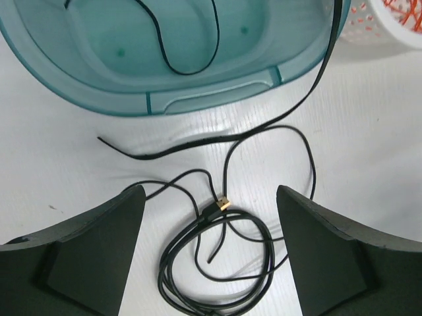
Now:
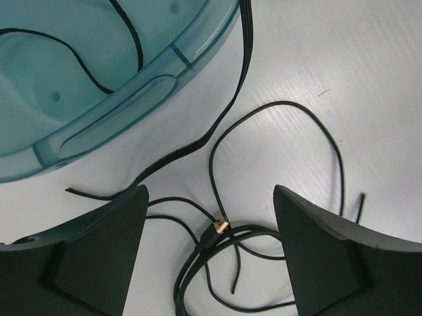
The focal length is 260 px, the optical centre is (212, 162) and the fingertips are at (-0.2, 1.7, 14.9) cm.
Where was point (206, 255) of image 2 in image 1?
[200, 228]
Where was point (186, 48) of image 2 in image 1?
[284, 72]
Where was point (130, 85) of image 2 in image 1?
[234, 80]
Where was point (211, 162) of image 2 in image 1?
[230, 154]
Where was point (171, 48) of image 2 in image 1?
[274, 68]
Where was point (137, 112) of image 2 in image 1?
[224, 99]
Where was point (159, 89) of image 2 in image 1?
[252, 90]
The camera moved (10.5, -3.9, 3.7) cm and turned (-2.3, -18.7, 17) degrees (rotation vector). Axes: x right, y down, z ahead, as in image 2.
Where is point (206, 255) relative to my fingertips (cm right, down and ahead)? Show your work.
In image 1: (200, 228)
Lens distortion: small
Corrected for the turn = (200, 228) rotated by (2.3, 18.7, -17) degrees = (305, 208)
Shift in x = 305 - 206 = 99 px
Pixels from centre = 305 - 212 = 93 px
Depth = (focal length * move right - pixels from centre * move ahead) / shift = (260 * 10.5 - 93 * 3.7) / 99 = (2730 - 344.1) / 99 = 2385.9 / 99 = 24.1 cm
Right of the camera = (x - centre x) * depth / focal length = (206 - 212) * 24.1 / 260 = -0.6 cm
Down from the camera = (y - centre y) * depth / focal length = (255 - 162) * 24.1 / 260 = 8.6 cm
Offset = (right, down, depth) - fingertips = (-0.6, 8.6, 24.1) - (-0.2, 1.7, 14.9) = (-0.4, 6.9, 9.2) cm
Between the fingers? no
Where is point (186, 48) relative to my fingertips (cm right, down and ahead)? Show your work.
In image 1: (284, 72)
Lens distortion: small
Corrected for the turn = (284, 72) rotated by (2.3, 18.7, -17) degrees = (351, 12)
Shift in x = 351 - 186 = 165 px
Pixels from centre = 351 - 212 = 139 px
Depth = (focal length * move right - pixels from centre * move ahead) / shift = (260 * 10.5 - 139 * 3.7) / 165 = (2730 - 514.3) / 165 = 2215.7 / 165 = 13.4 cm
Right of the camera = (x - centre x) * depth / focal length = (186 - 212) * 13.4 / 260 = -1.3 cm
Down from the camera = (y - centre y) * depth / focal length = (48 - 162) * 13.4 / 260 = -5.9 cm
Offset = (right, down, depth) - fingertips = (-1.3, -5.9, 13.4) - (-0.2, 1.7, 14.9) = (-1.1, -7.6, -1.5) cm
Between the fingers? no
